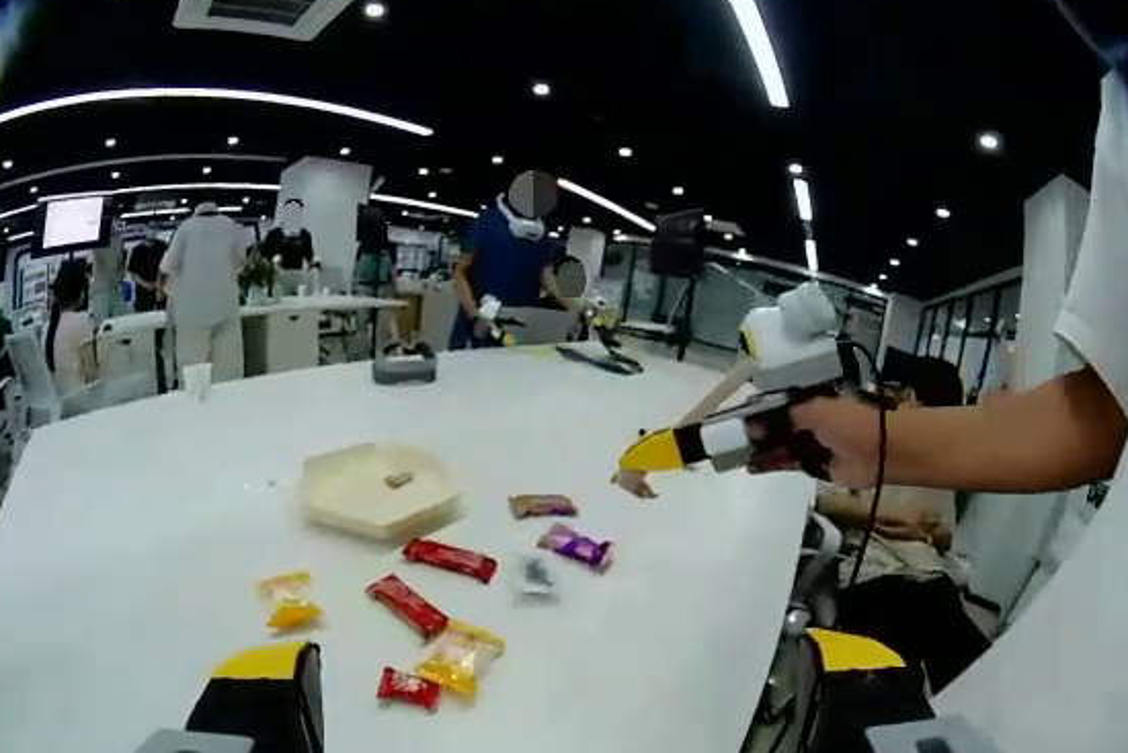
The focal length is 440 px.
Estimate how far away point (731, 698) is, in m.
0.298
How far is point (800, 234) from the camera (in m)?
5.097
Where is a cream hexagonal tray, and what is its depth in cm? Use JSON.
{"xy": [349, 495], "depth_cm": 50.5}
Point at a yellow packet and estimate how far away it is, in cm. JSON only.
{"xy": [464, 653], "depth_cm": 30.0}
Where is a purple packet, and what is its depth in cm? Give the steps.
Pixel: (560, 540)
Edges: (542, 535), (612, 560)
Apparent span = √((612 − 542)² + (560 − 535)²) = 74 px
Real span ≈ 8.3 cm
Depth = focal length × real span ÷ apparent span = 440 × 8.3 ÷ 74 = 49.4 cm
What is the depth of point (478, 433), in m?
0.781
